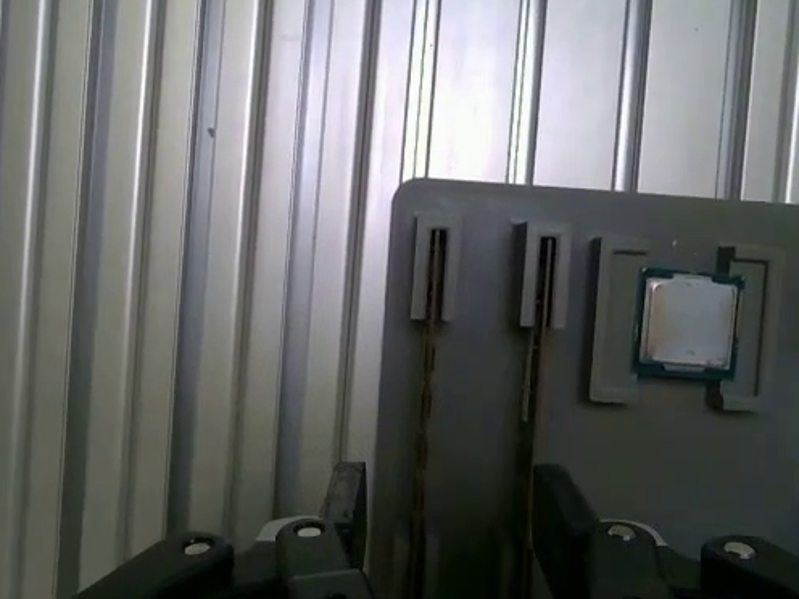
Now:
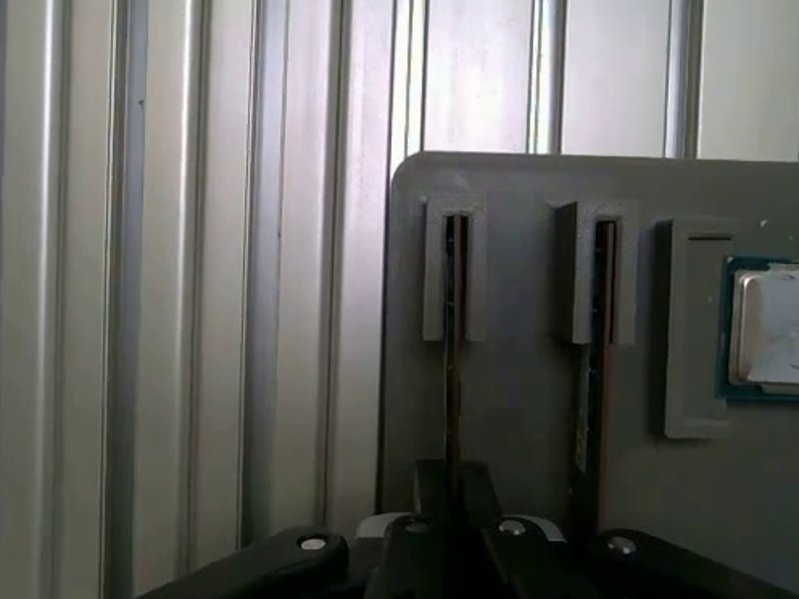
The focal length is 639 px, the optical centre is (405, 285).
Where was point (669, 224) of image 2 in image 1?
[599, 241]
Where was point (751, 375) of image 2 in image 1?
[655, 357]
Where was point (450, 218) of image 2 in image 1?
[433, 230]
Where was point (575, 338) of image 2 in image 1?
[522, 322]
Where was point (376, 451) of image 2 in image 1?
[378, 400]
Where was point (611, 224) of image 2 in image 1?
[550, 239]
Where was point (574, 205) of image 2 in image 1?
[525, 224]
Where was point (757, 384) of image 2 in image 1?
[660, 363]
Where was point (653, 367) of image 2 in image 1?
[586, 347]
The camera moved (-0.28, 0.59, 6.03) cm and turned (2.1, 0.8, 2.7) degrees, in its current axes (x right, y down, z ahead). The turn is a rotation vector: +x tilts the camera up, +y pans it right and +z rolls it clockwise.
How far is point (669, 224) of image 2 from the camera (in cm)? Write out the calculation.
In image 1: (599, 241)
Lens distortion: small
With the camera's turn undone = (599, 241) rotated by (-2.1, -0.8, -2.7) degrees = (587, 256)
Shift in x = 587 - 669 = -82 px
Pixels from centre = 587 - 405 = 182 px
Depth = (focal length × move right - pixels from centre × move ahead) / shift = (639 × (-0.28) - 182 × 6.03) / (-82) = (-178.92 - 1097.46) / (-82) = -1276.38 / (-82) = 15.6 cm
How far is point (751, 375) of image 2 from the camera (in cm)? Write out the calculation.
In image 1: (655, 357)
Lens distortion: small
With the camera's turn undone = (655, 357) rotated by (-2.1, -0.8, -2.7) degrees = (650, 369)
Shift in x = 650 - 751 = -101 px
Pixels from centre = 650 - 405 = 245 px
Depth = (focal length × move right - pixels from centre × move ahead) / shift = (639 × (-0.28) - 245 × 6.03) / (-101) = (-178.92 - 1477.35) / (-101) = -1656.27 / (-101) = 16.4 cm
